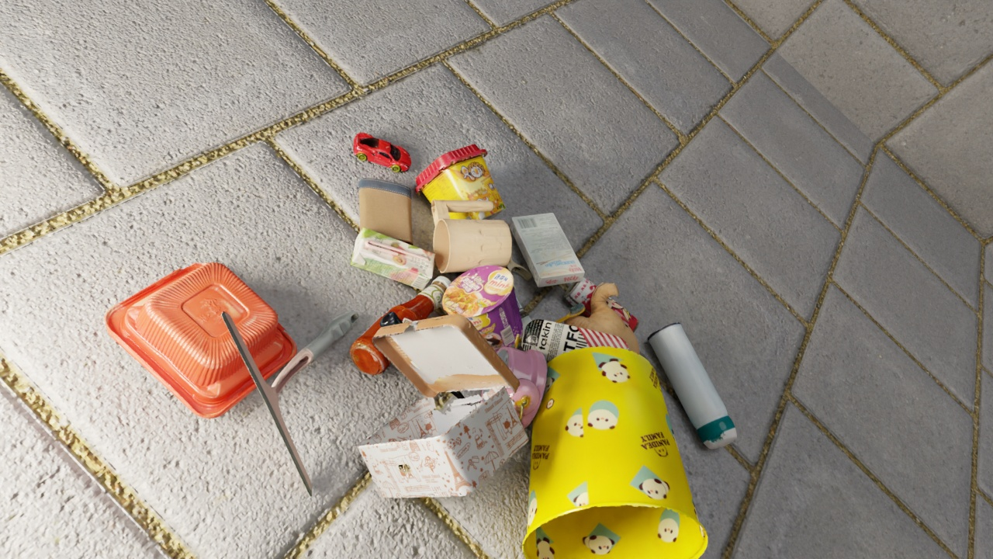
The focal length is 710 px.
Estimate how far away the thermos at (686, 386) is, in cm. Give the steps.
Edge pixels: (661, 328), (724, 446)
Real span across the view ≈ 23.7 cm
Apparent span = √((724 − 661)² + (446 − 328)²) = 134 px
Depth = focal length × real span / apparent span = 710 × 23.7 / 134 = 125.6 cm
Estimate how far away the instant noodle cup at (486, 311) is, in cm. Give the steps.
Edge pixels: (442, 306), (519, 306)
Real span across the view ≈ 11.7 cm
Apparent span = 519 − 442 = 77 px
Depth = focal length × real span / apparent span = 710 × 11.7 / 77 = 107.9 cm
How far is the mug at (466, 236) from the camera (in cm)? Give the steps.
Edge pixels: (432, 239), (512, 239)
Real span across the view ≈ 12.6 cm
Apparent span = 512 − 432 = 80 px
Depth = focal length × real span / apparent span = 710 × 12.6 / 80 = 111.8 cm
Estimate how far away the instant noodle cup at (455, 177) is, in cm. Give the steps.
Edge pixels: (417, 193), (489, 169)
Real span across the view ≈ 12.9 cm
Apparent span = √((489 − 417)² + (193 − 169)²) = 76 px
Depth = focal length × real span / apparent span = 710 × 12.9 / 76 = 120.5 cm
